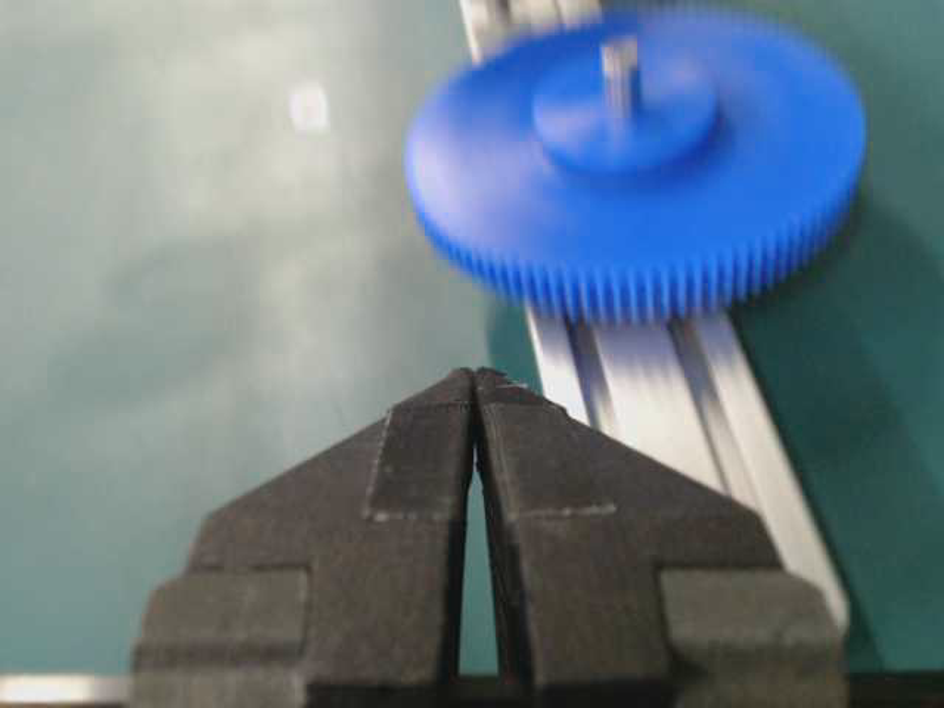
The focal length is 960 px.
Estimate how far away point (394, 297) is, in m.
0.369
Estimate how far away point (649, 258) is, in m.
0.288
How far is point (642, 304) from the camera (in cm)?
29.0
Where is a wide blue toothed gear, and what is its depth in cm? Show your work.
Pixel: (667, 207)
Edges: (416, 209), (865, 125)
Apparent span = sqrt((865 - 416)**2 + (209 - 125)**2) = 457 px
Real span ~ 14.8 cm
Depth = focal length * real span / apparent span = 960 * 14.8 / 457 = 31.1 cm
